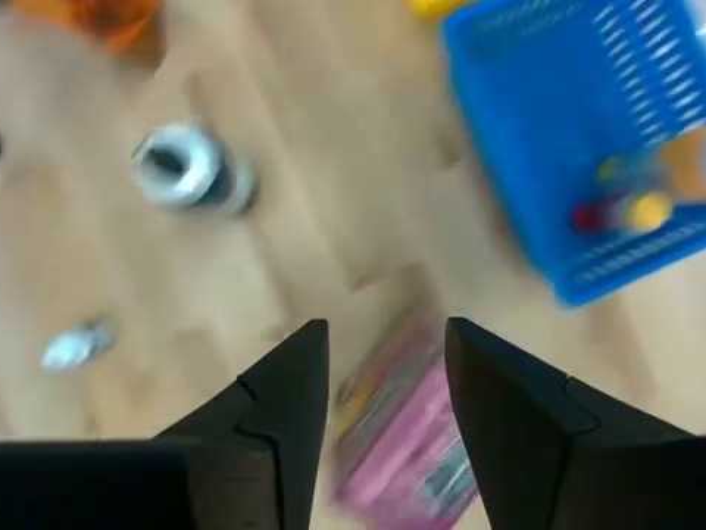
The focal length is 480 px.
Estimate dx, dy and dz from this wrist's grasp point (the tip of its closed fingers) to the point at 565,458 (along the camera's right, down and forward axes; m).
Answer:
(0.017, 0.006, -0.049)

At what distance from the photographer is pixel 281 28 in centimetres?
27.9

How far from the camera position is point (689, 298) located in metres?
0.29

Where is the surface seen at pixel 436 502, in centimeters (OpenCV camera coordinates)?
(2.9, 8.2, 16.5)

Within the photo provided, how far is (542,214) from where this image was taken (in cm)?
28.5

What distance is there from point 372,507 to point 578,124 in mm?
239

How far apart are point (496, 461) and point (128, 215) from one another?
26.2cm

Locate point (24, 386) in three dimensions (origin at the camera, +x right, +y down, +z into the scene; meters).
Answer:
(-0.197, 0.073, 0.285)

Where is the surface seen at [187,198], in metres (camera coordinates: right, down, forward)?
(-0.067, -0.027, 0.195)

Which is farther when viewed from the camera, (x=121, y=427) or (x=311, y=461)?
(x=121, y=427)

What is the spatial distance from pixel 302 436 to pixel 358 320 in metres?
0.21

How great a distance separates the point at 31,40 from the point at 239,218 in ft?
0.52

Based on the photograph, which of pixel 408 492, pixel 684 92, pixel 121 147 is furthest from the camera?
pixel 121 147

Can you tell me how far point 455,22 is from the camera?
0.22m

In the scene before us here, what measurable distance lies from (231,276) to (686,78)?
0.26 meters

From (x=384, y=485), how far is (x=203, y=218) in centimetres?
18.5

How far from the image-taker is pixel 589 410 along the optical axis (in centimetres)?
6.6

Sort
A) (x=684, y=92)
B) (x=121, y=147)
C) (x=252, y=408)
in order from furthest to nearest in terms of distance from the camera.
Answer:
1. (x=121, y=147)
2. (x=684, y=92)
3. (x=252, y=408)

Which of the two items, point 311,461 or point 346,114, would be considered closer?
point 311,461

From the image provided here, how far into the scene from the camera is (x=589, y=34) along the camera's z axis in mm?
278

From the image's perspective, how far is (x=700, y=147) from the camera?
201 mm

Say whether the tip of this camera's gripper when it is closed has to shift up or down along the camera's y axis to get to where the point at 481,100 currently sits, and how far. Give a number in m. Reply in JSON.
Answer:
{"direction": "up", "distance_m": 0.096}

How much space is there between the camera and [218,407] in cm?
6.7

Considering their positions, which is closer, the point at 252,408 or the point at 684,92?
the point at 252,408

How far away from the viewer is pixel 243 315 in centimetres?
28.5

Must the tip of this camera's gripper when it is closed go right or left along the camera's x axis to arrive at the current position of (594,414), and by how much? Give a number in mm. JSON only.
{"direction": "right", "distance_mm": 23}

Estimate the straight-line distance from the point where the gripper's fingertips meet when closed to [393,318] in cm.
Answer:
17.8
